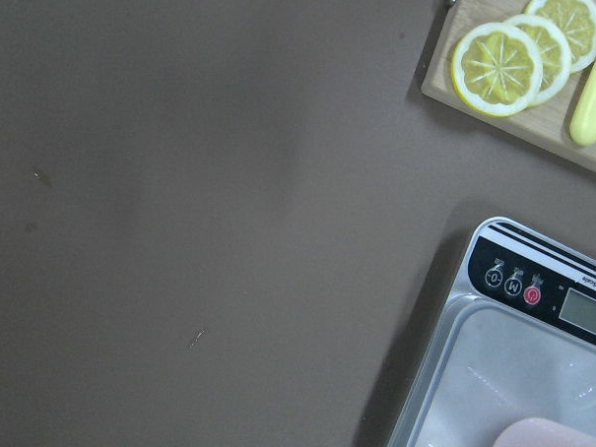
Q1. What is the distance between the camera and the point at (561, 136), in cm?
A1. 29.8 cm

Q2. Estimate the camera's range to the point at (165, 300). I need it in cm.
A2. 27.4 cm

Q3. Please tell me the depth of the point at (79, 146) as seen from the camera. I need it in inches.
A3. 10.5 in

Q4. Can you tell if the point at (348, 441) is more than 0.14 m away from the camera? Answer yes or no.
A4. Yes

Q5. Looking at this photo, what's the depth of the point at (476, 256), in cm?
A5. 28.2 cm

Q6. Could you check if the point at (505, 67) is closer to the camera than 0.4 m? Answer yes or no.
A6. Yes

